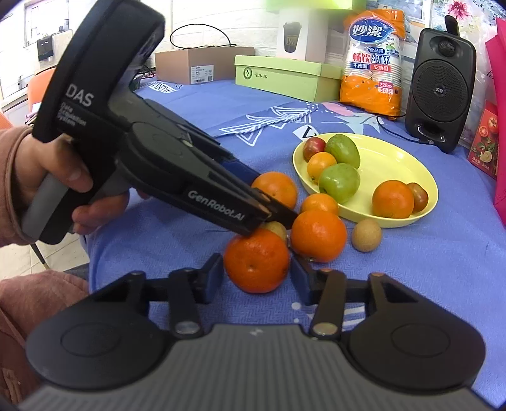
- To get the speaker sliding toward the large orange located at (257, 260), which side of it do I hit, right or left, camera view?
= right
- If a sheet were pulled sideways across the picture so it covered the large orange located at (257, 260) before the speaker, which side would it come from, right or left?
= left
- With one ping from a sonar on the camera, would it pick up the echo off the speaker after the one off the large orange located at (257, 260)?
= yes
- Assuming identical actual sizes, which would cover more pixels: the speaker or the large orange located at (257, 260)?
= the large orange
